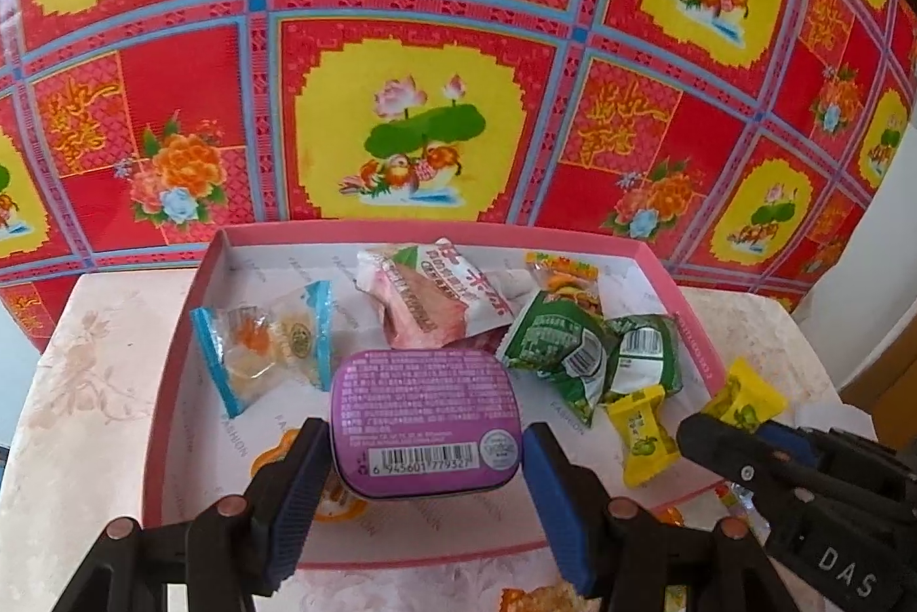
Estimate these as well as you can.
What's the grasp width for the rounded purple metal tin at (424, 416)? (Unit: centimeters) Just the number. 5.8
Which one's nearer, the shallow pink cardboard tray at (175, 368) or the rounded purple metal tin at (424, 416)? rounded purple metal tin
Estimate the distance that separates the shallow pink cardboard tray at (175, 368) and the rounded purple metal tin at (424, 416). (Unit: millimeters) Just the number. 113
